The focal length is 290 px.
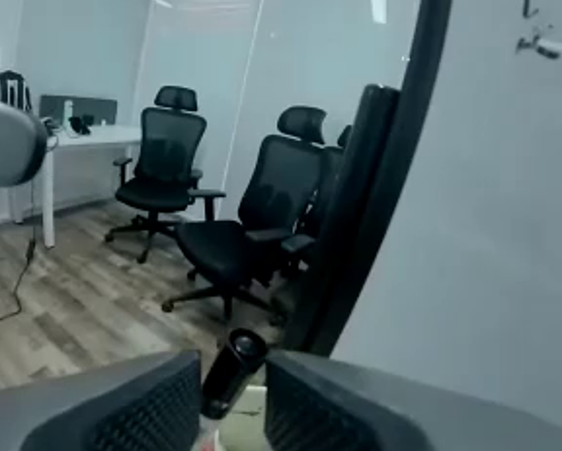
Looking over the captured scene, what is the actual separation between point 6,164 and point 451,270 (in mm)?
143

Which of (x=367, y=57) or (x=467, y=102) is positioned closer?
(x=467, y=102)

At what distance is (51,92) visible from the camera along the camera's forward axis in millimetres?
1615

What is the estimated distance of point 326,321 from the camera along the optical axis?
0.568 feet

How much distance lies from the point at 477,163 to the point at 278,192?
1482 millimetres

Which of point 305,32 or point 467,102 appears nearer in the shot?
point 467,102

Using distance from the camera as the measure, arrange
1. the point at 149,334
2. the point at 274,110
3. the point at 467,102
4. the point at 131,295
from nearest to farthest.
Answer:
the point at 467,102, the point at 149,334, the point at 131,295, the point at 274,110

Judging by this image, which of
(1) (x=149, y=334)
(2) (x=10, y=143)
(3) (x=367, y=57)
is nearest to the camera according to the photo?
(2) (x=10, y=143)

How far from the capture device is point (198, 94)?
86.18 inches

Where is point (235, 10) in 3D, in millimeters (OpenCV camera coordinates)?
(-293, -1634, 1920)

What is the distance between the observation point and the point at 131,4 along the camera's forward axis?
190.8cm

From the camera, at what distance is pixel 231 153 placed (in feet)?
7.33

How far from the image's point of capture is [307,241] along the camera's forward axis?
50.83 inches

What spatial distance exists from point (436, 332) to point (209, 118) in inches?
93.48

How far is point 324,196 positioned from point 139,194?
115.4 centimetres

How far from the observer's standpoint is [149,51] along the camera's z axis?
2.21 metres

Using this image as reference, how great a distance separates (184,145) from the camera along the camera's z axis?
6.506ft

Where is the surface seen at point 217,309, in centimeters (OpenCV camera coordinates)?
(-34.7, 47.8, 161.0)

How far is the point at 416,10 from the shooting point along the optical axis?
160.5 cm

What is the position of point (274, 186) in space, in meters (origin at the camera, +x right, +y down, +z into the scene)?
(-0.033, -0.209, 1.577)

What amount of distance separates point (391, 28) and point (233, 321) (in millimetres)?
2041

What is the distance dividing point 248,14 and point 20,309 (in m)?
2.42

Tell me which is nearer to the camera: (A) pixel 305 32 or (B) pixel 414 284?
(B) pixel 414 284
